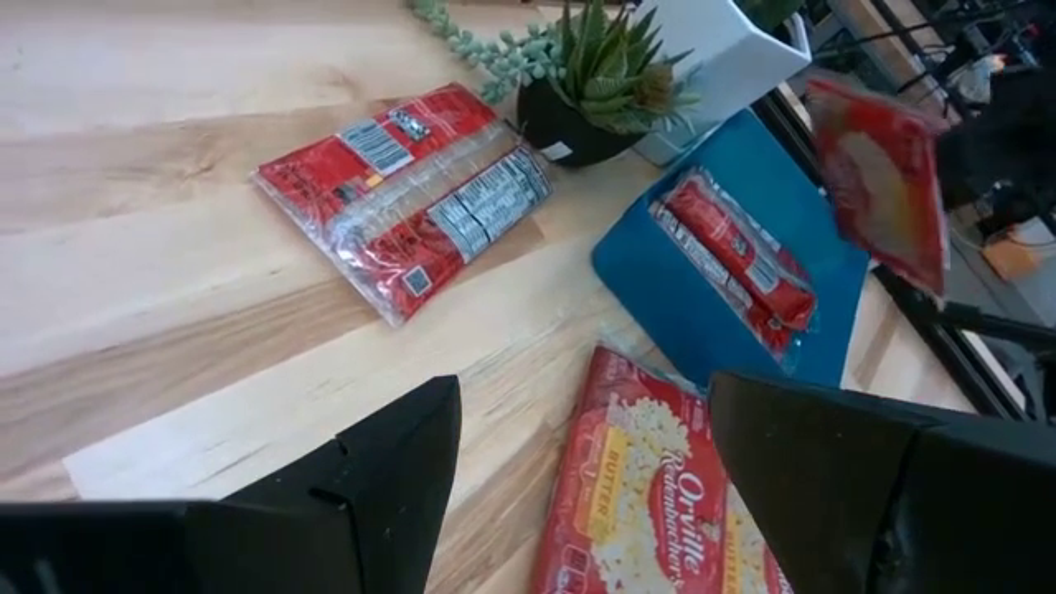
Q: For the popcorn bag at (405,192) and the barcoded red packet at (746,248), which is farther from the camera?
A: The barcoded red packet is deeper.
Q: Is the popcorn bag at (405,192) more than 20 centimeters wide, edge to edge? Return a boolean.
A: false
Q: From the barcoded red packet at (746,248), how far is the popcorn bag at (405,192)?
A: 23.3 centimeters or so.
